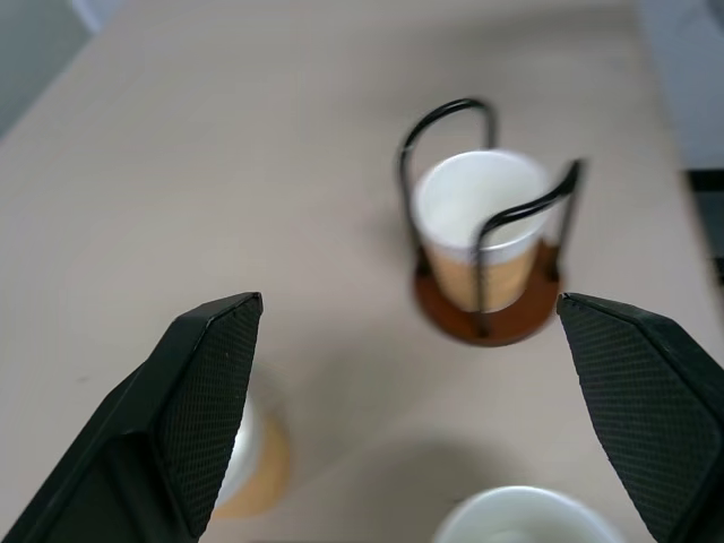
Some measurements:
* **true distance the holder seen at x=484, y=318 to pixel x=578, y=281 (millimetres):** 74
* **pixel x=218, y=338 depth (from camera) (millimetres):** 78
